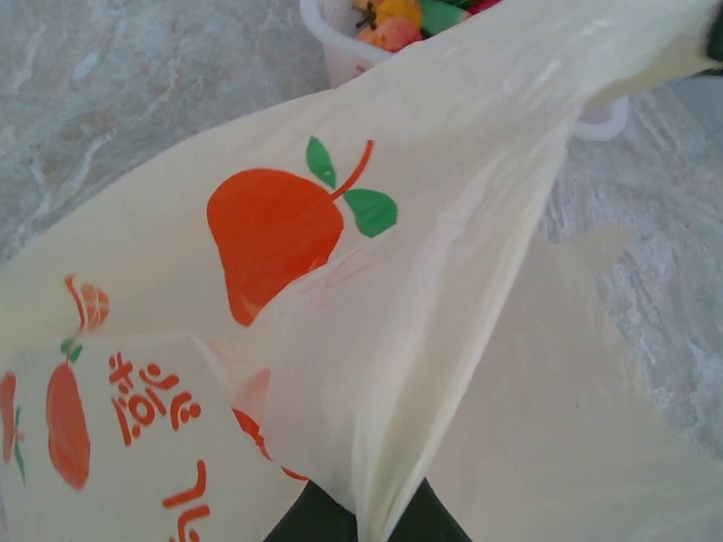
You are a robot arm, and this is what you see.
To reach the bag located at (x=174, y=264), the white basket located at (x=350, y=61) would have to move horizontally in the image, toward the left.
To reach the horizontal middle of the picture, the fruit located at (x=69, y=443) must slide right.
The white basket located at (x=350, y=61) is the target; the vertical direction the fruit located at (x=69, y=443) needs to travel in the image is up.
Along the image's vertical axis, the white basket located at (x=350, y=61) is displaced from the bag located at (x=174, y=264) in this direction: up.
